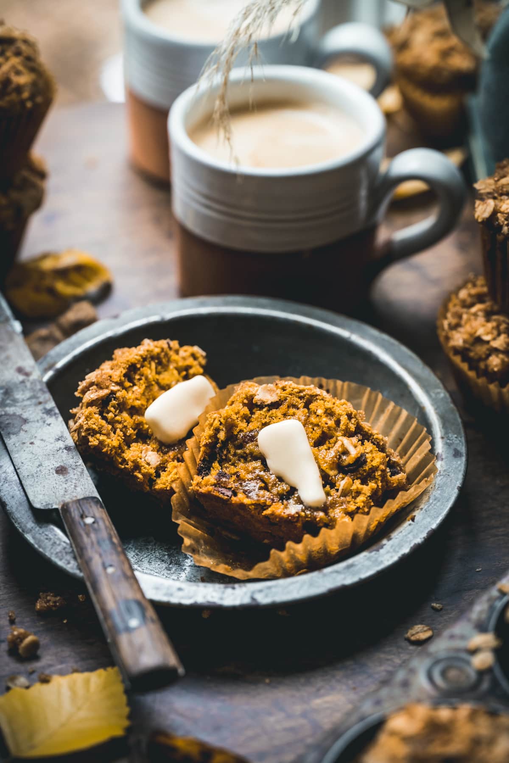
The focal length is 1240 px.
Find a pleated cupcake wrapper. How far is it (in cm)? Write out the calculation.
Location: (327, 541)
Edge pixels: (183, 550), (428, 435)
Apparent span = √((428 - 183)² + (550 - 435)²) = 271 px
Actual span ≈ 8.7 cm
Depth = focal length × actual span / apparent span = 1240 × 8.7 / 271 = 39.8 cm
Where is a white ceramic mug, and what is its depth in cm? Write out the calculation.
Location: (296, 201)
Edge pixels: (172, 201), (463, 198)
Apparent span = √((463 - 172)² + (201 - 198)²) = 291 px
Actual span ≈ 11.3 cm
Depth = focal length × actual span / apparent span = 1240 × 11.3 / 291 = 48.2 cm
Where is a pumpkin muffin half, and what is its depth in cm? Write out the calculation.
Location: (269, 493)
Edge pixels: (197, 465), (400, 461)
Apparent span = √((400 - 197)² + (465 - 461)²) = 203 px
Actual span ≈ 6.5 cm
Depth = focal length × actual span / apparent span = 1240 × 6.5 / 203 = 39.7 cm
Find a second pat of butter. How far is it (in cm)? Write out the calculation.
Location: (178, 409)
Edge pixels: (154, 433), (208, 380)
Apparent span = √((208 - 154)² + (433 - 380)²) = 76 px
Actual span ≈ 2.5 cm
Depth = focal length × actual span / apparent span = 1240 × 2.5 / 76 = 40.8 cm
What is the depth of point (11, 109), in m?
0.475
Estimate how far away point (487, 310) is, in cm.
44.9
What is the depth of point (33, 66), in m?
0.488
